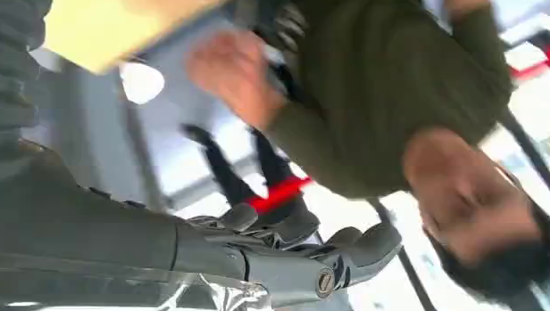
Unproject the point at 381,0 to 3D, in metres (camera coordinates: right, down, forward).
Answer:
(0.209, -0.305, 0.733)

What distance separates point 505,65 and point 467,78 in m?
0.084

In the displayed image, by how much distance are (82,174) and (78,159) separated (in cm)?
5.5

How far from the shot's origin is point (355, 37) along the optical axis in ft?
2.416

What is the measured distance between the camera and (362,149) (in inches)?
28.50

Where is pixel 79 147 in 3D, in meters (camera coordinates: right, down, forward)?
(-0.604, -0.026, 1.233)

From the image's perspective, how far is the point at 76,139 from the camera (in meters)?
1.249

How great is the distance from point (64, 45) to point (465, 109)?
0.661m

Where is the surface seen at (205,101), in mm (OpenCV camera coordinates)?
(-389, -311, 2214)

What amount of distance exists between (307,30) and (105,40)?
0.398m

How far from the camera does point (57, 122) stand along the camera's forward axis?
4.277 ft

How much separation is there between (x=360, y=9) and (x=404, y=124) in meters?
0.247

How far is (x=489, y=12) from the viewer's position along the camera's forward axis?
2.222 feet

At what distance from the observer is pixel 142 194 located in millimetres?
1314

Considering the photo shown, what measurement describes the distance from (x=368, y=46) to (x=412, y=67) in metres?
0.093

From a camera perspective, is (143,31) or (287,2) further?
(287,2)

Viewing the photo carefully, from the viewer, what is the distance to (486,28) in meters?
0.675

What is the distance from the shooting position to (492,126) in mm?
673

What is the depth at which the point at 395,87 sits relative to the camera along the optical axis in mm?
688
